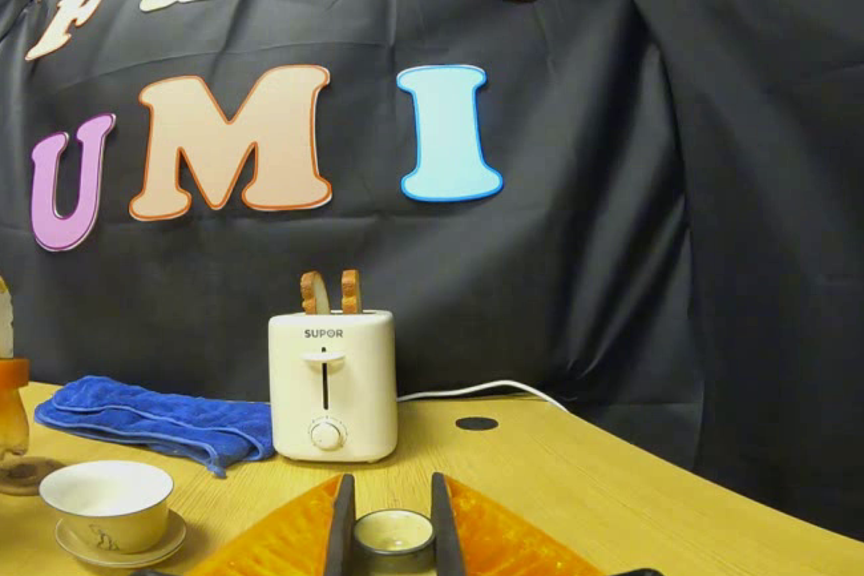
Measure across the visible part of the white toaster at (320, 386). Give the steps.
Physical size ~ 13.4 cm
Edge pixels: (270, 389), (395, 384)
Size in the image = sqrt((395 - 270)**2 + (389 - 384)**2) = 125 px
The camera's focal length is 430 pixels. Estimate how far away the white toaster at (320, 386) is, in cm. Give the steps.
Distance from the camera = focal length * physical size / size in the image = 430 * 13.4 / 125 = 46.1 cm
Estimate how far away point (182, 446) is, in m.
0.406
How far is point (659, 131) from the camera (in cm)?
66.7
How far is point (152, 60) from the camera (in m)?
0.734
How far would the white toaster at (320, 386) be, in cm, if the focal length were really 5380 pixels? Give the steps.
Distance from the camera = focal length * physical size / size in the image = 5380 * 13.4 / 125 = 576.7 cm
